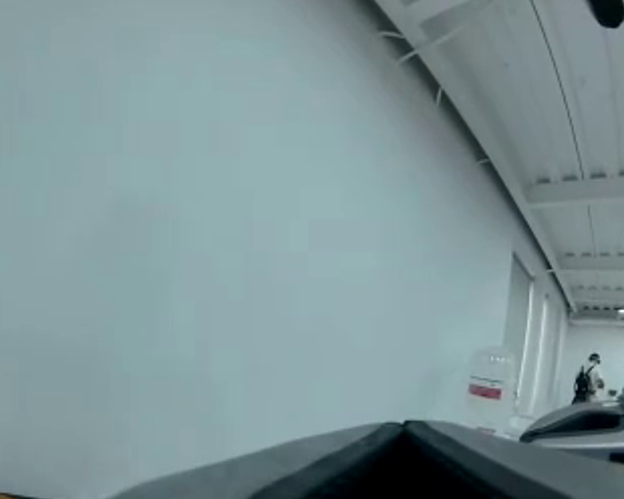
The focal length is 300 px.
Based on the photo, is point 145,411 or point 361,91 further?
point 361,91

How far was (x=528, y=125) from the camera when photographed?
5.749 feet

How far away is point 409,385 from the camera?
143.8cm

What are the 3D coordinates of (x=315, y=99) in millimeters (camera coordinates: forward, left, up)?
(1184, 9, 594)

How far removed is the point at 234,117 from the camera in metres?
0.988

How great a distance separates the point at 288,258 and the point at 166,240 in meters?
0.400

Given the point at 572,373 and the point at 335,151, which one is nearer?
the point at 335,151

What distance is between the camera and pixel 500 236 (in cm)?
231.8

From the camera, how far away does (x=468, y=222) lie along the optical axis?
1936mm

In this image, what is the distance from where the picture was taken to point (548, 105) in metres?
1.520

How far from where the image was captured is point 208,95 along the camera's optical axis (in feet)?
3.074

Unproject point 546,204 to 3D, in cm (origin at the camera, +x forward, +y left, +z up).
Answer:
(216.8, -203.4, 46.4)

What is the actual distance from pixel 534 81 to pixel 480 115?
0.415 meters

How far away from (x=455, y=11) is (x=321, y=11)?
2.305 feet

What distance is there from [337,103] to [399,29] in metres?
0.587

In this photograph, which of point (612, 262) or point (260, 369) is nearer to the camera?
point (260, 369)

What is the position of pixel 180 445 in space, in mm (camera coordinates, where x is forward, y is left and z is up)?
(800, 415, -548)

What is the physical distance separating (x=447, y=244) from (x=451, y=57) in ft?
3.818

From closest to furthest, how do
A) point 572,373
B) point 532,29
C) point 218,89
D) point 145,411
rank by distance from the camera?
1. point 145,411
2. point 218,89
3. point 532,29
4. point 572,373

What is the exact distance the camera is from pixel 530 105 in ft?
5.248

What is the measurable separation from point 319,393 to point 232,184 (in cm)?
80.7

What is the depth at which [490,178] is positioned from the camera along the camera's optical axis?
7.297 feet

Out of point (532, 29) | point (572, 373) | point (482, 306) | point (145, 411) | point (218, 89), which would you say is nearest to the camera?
point (145, 411)
